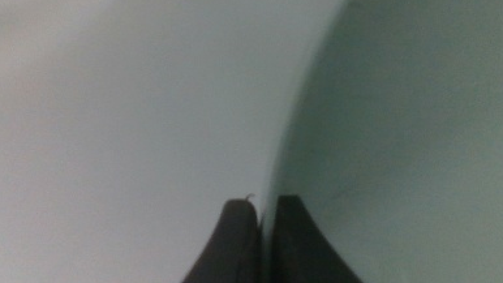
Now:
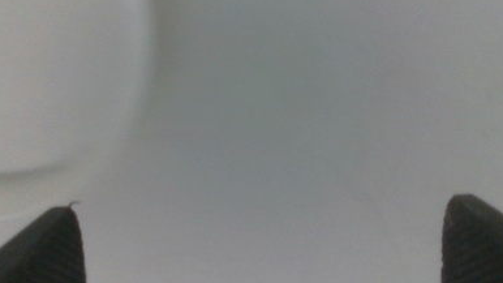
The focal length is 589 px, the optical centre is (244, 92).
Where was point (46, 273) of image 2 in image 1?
on the gripper
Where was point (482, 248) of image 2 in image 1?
on the gripper
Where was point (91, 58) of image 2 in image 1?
out of view
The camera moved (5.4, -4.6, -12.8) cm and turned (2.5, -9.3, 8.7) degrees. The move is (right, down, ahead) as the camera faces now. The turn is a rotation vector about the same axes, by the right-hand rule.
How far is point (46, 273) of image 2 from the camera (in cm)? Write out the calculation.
In image 1: it moves with the camera, so can't triangulate
Estimated depth: about 9.8 cm
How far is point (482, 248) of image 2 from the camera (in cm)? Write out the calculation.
In image 1: it moves with the camera, so can't triangulate
Estimated depth: about 10.1 cm
